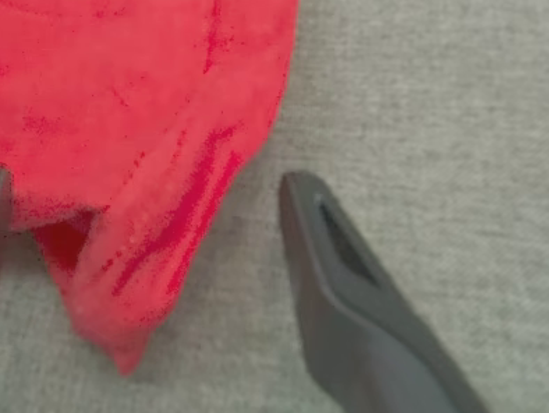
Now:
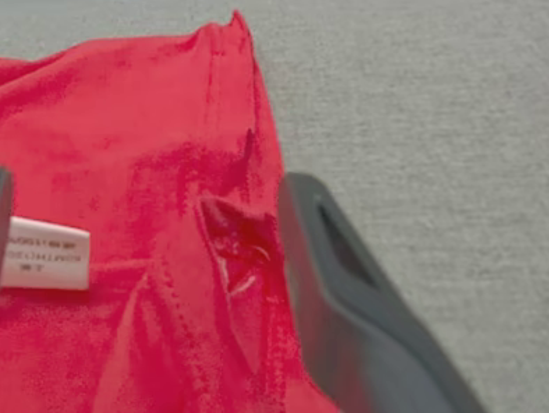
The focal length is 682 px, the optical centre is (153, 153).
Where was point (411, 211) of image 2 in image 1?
out of view
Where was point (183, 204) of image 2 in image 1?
moved
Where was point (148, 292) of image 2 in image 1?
moved
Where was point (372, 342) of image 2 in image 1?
on the gripper
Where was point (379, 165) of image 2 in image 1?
out of view
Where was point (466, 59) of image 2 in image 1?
out of view
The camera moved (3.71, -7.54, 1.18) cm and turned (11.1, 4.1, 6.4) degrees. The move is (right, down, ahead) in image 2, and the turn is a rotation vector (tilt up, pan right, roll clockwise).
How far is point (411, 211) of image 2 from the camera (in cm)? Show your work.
In image 1: out of view, so can't triangulate
Estimated depth ≈ 18.8 cm
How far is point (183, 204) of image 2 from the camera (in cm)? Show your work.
In image 1: it moved, so can't triangulate
Estimated depth ≈ 18.5 cm
